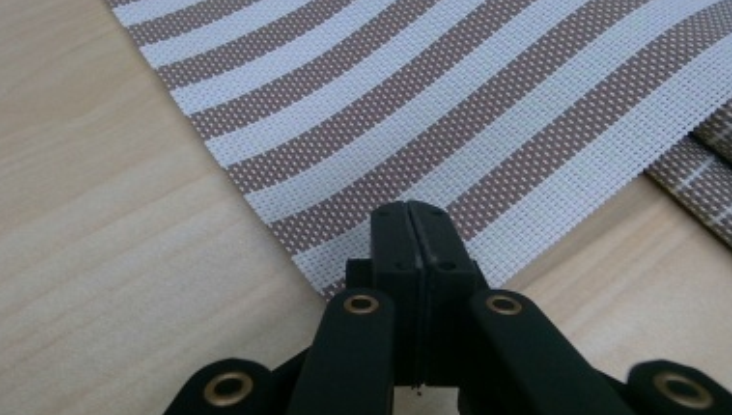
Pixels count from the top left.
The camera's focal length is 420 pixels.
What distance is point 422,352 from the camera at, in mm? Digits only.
77
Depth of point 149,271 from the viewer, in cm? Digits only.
11.2
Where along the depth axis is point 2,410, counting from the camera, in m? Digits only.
0.098
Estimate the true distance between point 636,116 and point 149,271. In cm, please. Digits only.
14.9
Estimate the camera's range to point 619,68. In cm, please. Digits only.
13.6
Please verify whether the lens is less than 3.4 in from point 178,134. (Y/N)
N
